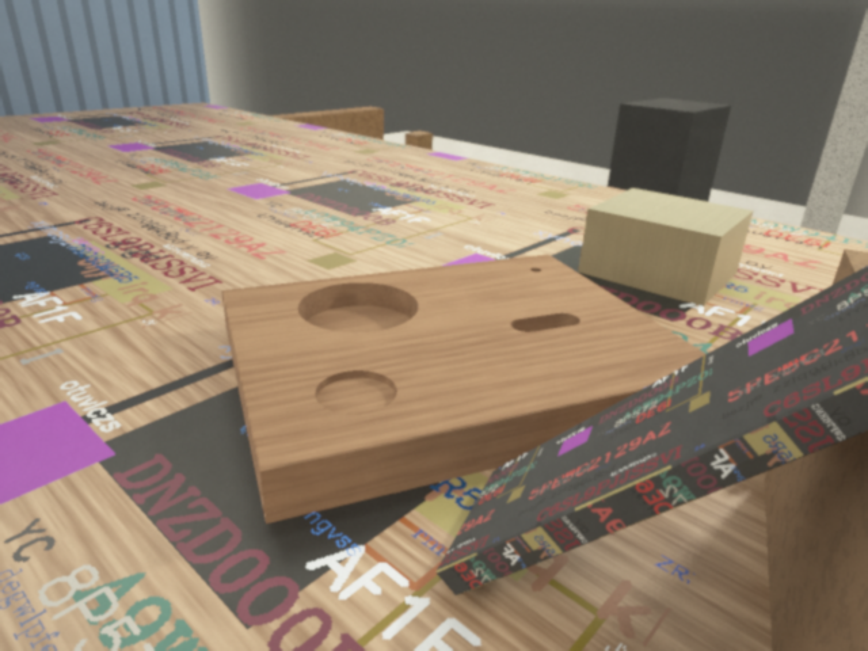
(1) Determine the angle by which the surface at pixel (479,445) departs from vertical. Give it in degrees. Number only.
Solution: 0
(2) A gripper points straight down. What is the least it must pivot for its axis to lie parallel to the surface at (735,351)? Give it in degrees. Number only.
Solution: 43
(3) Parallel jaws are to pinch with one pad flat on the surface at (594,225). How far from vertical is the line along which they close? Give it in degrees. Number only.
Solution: 90
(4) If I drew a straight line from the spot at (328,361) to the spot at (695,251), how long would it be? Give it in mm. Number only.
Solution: 211
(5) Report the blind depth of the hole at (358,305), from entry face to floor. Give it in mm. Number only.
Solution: 12
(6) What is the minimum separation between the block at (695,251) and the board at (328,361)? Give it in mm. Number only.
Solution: 35
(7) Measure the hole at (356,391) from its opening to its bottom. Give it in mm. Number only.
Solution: 3
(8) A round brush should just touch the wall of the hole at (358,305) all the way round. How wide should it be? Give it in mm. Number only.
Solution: 53
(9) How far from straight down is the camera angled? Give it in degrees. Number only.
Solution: 64
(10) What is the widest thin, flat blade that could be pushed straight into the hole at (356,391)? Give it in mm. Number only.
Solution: 28
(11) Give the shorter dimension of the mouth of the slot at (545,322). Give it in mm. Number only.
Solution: 13
